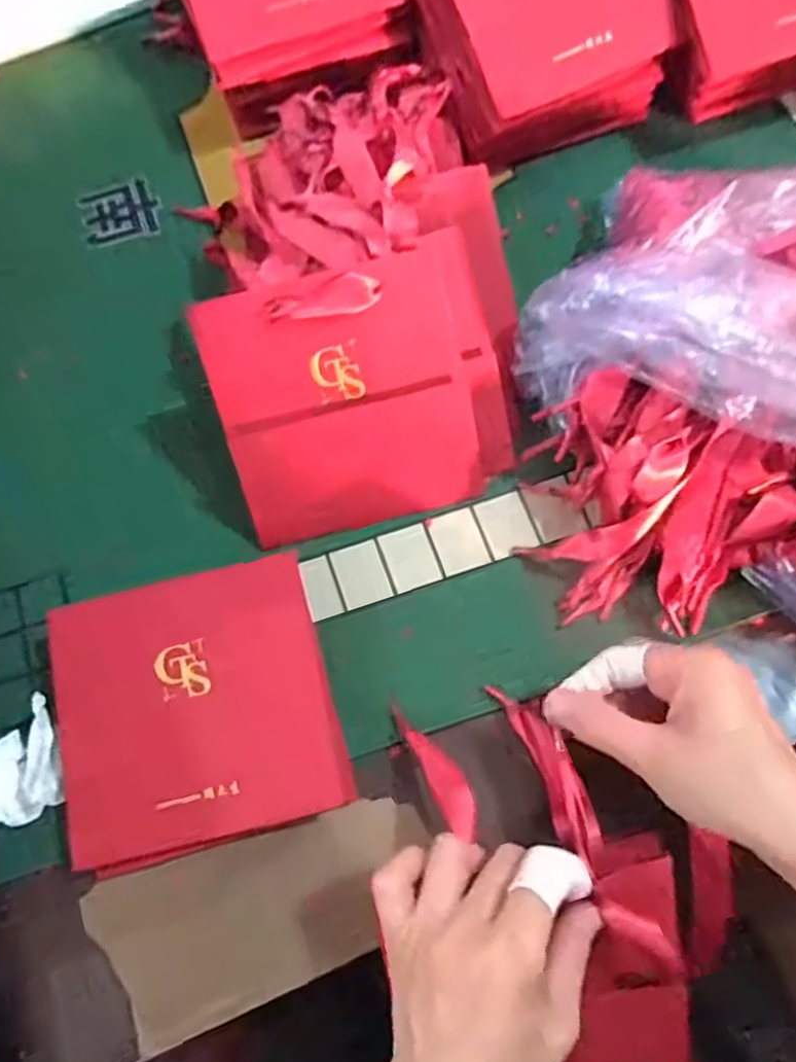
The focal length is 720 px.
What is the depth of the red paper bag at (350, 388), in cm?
40.7
